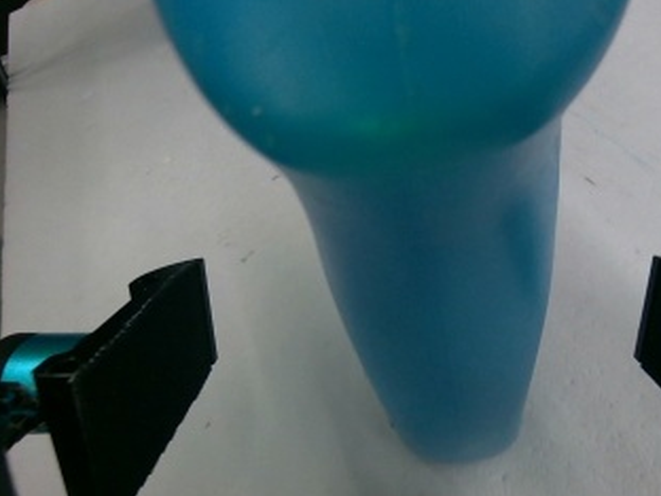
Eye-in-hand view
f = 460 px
From where this photo was taken, how far away is the point at (x=534, y=433)? A rough figure will do.
Looks like 0.15 meters.
the depth at the point at (x=295, y=429)? A rough figure will do.
The camera is 0.17 meters from the point at (x=295, y=429).
From where the camera stands, is the point at (x=626, y=289) or the point at (x=325, y=297) closer?
Looks like the point at (x=626, y=289).
Any idea how far the point at (x=534, y=433) is from the point at (x=104, y=58)? A rough figure will do.
0.41 meters
Is the point at (x=104, y=58) less than 0.6 meters from the camera?
Yes
What depth does the camera see the point at (x=123, y=96) at? A rough figure will do.
Around 0.35 meters.
What depth would a depth sensor at the camera report for the point at (x=170, y=456)? A rough figure will do.
Roughly 0.18 meters.
Measure how far the point at (x=626, y=289) and the point at (x=325, y=297) are from each other. A rough figure will do.
About 0.12 meters, straight-line.
